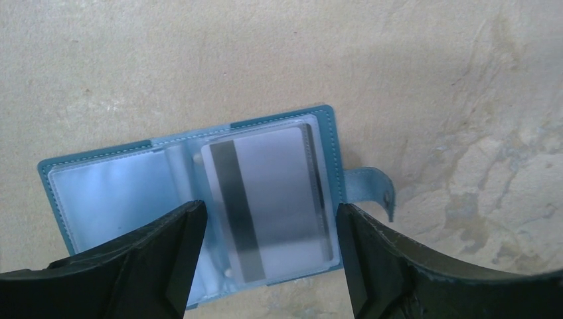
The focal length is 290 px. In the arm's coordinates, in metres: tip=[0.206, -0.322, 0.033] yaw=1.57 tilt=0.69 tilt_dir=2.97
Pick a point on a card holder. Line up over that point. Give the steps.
Card holder: pixel (259, 165)
Where the gripper would land: (268, 200)
Error right in the image ≈ -0.006 m
Error up in the image ≈ 0.020 m
Image right, in the arm's axes = (cos(yaw), sin(yaw)) = (cos(1.57), sin(1.57)) = (0.001, 1.000)
Image up, in the arm's axes = (-sin(yaw), cos(yaw)) = (-1.000, 0.001)
Move = error right × image right + error up × image up = -0.006 × (0.001, 1.000) + 0.020 × (-1.000, 0.001) = (-0.020, -0.006) m
Goal = tip + move = (0.206, -0.322) + (-0.020, -0.006) = (0.186, -0.328) m
Distance to move = √((-0.020)² + (-0.006)²) = 0.021 m
Lined up already (within 0.02 m)? 0.021 ≥ 0.02, so no
